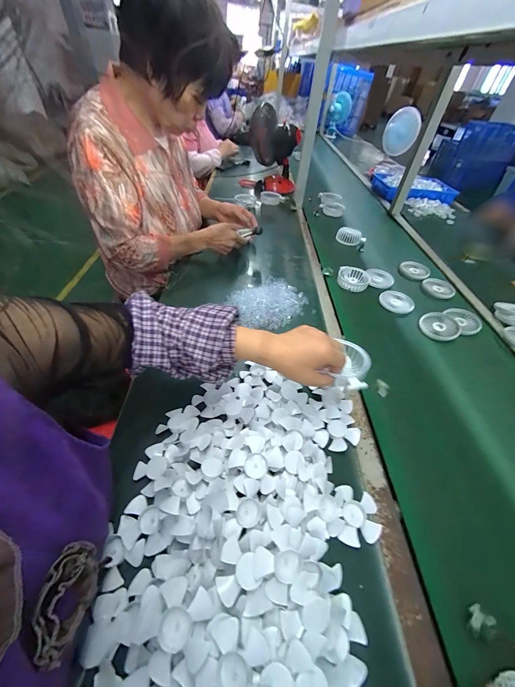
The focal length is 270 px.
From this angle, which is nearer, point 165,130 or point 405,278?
point 165,130

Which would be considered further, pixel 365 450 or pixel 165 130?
pixel 165 130

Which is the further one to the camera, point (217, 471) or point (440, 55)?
point (440, 55)

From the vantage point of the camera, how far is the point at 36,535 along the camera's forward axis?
0.670ft

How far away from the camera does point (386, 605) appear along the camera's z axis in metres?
0.313

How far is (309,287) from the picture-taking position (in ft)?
2.481

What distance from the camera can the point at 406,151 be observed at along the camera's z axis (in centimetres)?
186.3

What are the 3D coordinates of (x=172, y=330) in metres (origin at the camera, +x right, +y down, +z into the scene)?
(-0.113, -0.018, 0.359)

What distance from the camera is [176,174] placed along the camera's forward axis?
774 mm

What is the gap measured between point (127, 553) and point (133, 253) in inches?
24.64

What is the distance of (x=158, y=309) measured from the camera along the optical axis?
1.195 feet

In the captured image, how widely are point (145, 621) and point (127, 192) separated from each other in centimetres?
77.6

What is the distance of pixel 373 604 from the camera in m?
0.319

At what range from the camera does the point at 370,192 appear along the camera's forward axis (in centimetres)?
157.7

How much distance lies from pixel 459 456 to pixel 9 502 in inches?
26.19

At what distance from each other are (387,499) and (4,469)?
446 mm

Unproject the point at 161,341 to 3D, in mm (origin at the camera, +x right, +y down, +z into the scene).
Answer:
(-126, -2, 355)

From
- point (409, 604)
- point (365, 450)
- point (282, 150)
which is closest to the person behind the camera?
point (409, 604)

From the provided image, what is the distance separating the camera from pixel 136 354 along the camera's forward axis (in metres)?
0.341

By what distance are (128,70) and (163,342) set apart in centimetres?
69.9

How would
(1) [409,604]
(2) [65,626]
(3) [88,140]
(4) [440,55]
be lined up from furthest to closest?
(4) [440,55]
(3) [88,140]
(1) [409,604]
(2) [65,626]

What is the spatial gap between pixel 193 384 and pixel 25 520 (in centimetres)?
61.4

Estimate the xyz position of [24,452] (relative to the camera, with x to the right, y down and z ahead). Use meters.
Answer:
(-0.175, 0.082, 0.202)
